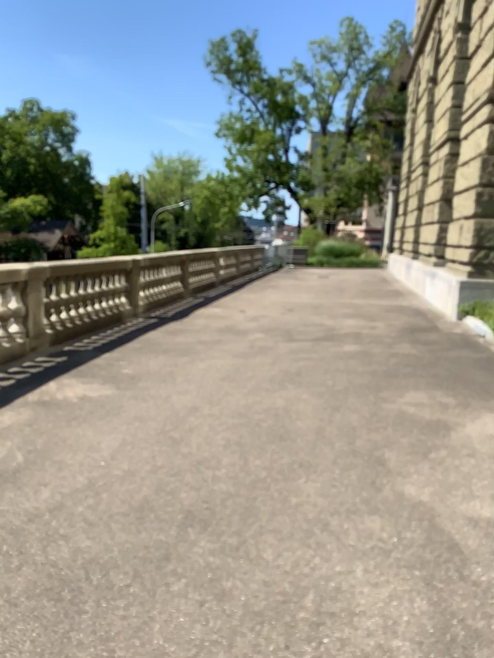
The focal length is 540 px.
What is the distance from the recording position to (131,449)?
362 centimetres

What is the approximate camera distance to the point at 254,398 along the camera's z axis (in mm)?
4801

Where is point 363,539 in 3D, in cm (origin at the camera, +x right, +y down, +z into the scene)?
(56, 105, 259)

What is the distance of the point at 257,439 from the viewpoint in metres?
3.81

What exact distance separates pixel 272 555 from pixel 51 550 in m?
1.03

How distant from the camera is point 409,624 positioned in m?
2.04

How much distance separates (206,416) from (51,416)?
4.16 ft

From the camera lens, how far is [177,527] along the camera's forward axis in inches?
106

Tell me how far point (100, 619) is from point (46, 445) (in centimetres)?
184

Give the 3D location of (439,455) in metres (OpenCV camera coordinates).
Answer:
(1.28, 0.88, 3.53)

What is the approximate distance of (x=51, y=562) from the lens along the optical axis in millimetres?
2396

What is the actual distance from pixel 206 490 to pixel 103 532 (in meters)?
0.63

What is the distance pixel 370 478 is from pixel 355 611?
117cm

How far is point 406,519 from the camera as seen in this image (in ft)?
9.13

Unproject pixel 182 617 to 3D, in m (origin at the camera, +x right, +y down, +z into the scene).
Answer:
(-0.25, 1.15, 2.09)

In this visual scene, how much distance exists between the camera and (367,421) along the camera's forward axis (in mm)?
4129

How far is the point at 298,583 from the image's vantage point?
2.28 m
